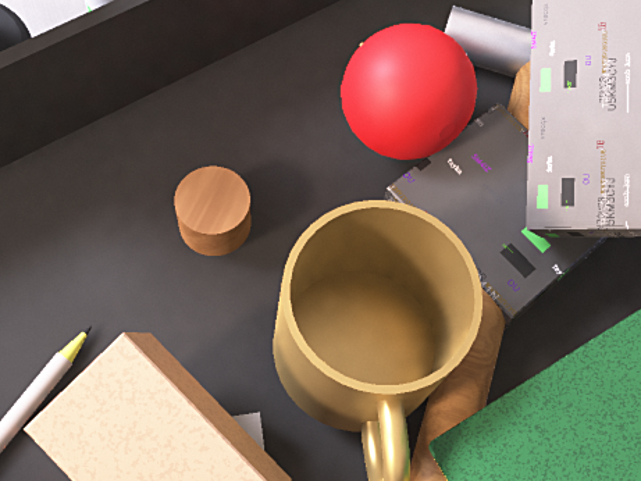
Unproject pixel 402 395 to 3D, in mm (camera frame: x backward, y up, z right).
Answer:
(-327, -56, 29)

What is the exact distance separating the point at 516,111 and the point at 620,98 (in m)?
0.072

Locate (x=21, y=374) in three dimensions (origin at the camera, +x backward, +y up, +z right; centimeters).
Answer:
(-41.0, -6.0, -13.3)

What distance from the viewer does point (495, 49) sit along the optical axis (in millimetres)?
466

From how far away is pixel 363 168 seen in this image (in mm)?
460

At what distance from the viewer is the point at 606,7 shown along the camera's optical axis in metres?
0.396

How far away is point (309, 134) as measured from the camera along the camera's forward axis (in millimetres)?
466

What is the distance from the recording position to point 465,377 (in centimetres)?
39.4

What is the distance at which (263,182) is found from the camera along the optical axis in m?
0.453

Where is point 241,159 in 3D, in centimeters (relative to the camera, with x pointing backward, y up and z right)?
(-45.8, 4.1, -4.0)

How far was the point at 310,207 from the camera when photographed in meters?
0.450

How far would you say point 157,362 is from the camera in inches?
13.23

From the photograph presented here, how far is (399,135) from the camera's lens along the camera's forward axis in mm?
409
